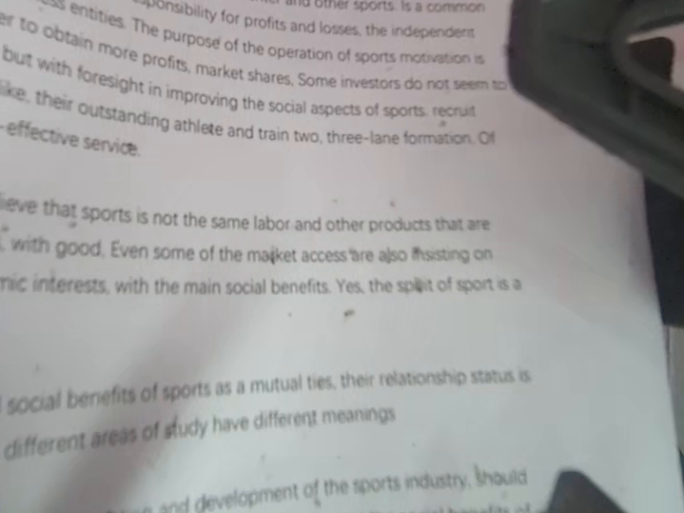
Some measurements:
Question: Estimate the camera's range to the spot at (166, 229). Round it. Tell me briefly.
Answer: The estimated depth of the spot at (166, 229) from the camera is 12 centimetres.

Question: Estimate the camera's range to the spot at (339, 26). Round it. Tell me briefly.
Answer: The estimated depth of the spot at (339, 26) from the camera is 15 centimetres.

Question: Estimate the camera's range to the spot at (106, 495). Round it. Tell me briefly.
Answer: The estimated depth of the spot at (106, 495) from the camera is 11 centimetres.

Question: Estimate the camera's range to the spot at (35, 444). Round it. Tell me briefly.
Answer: The estimated depth of the spot at (35, 444) from the camera is 10 centimetres.

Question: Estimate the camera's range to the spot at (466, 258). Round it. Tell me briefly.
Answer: The estimated depth of the spot at (466, 258) from the camera is 16 centimetres.

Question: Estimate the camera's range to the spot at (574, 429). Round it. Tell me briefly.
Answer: The estimated depth of the spot at (574, 429) from the camera is 16 centimetres.

